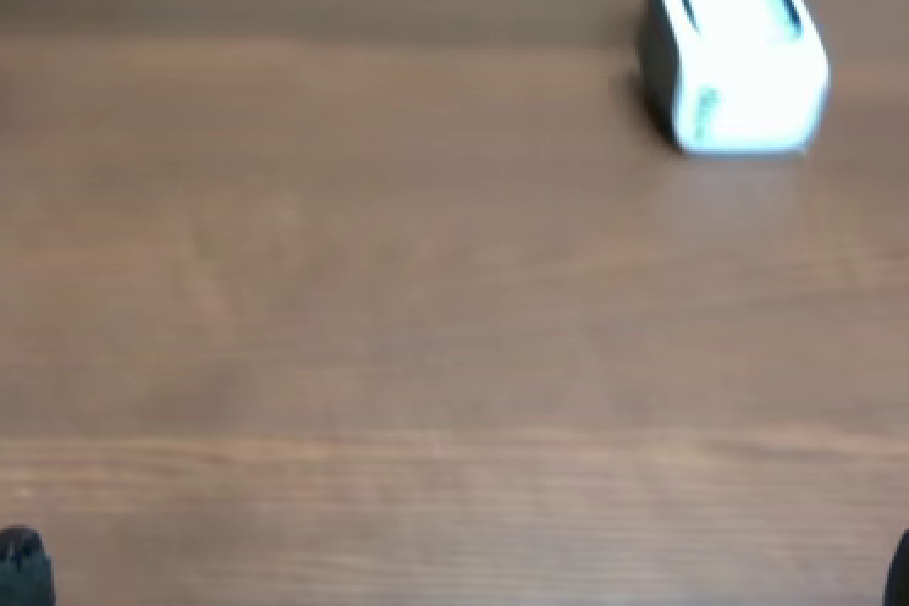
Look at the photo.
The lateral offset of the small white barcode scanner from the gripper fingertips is 16 cm right.
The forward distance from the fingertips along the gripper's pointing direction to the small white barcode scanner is 39 cm.
